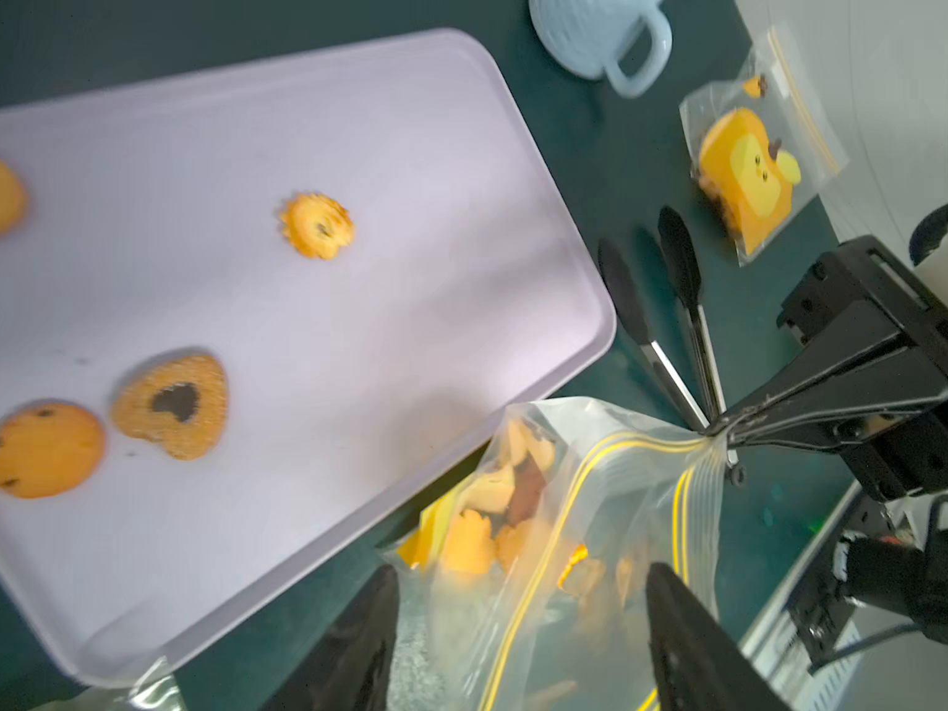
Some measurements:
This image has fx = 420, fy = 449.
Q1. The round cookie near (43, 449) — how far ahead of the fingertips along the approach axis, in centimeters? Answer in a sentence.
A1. Along the tool axis, the round cookie near (43, 449) sits beyond the tool tip by 9.7 cm.

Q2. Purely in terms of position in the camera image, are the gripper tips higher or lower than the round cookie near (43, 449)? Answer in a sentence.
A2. The gripper tips are lower in the camera image.

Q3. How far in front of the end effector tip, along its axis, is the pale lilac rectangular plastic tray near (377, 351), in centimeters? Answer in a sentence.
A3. The forward distance from the fingertips along the gripper's axis to the pale lilac rectangular plastic tray near (377, 351) is 18.6 cm.

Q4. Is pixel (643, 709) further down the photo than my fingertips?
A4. Yes.

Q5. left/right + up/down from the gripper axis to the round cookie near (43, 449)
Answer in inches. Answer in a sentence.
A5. The in-plane displacement from the gripper axis to the round cookie near (43, 449) amounts to 9.0 in to the left and 1.5 in down.

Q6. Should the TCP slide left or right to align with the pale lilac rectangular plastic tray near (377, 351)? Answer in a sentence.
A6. In the photo, the pale lilac rectangular plastic tray near (377, 351) is found to the left of the gripper.

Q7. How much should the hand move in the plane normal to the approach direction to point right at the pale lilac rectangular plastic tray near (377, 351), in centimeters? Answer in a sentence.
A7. Aligning the claw with the pale lilac rectangular plastic tray near (377, 351) in the gripper frame takes 9.5 cm to the left and 3.3 cm down.

